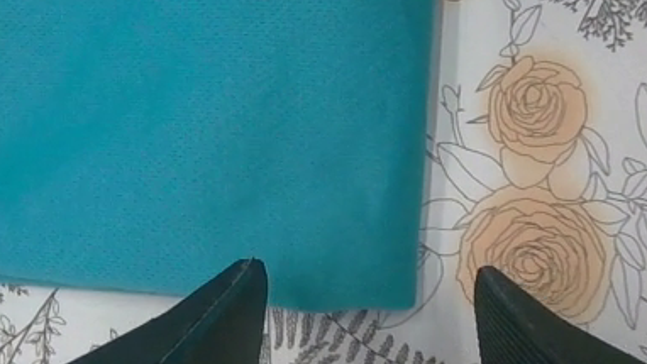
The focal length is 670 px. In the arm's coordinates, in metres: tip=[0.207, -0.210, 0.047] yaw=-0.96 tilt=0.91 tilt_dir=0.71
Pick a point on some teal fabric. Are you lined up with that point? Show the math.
Teal fabric: at (138, 5)
Spot straight below the gripper: (380, 267)
Offset right in the image ≈ -0.065 m
Offset up in the image ≈ 0.070 m
Image right, in the arm's axes = (cos(yaw), sin(yaw)) = (cos(-0.96), sin(-0.96)) = (0.574, -0.819)
Image up, in the arm's axes = (-sin(yaw), cos(yaw)) = (0.819, 0.574)
Move = offset right × image right + offset up × image up = -0.065 × (0.574, -0.819) + 0.070 × (0.819, 0.574) = (0.020, 0.093) m
Goal = tip + move = (0.207, -0.210) + (0.020, 0.093) = (0.227, -0.117) m
Length of the move = √(0.020² + 0.093²) = 0.095 m
Lined up (within 0.02 m)? 0.095 ≥ 0.02, so no
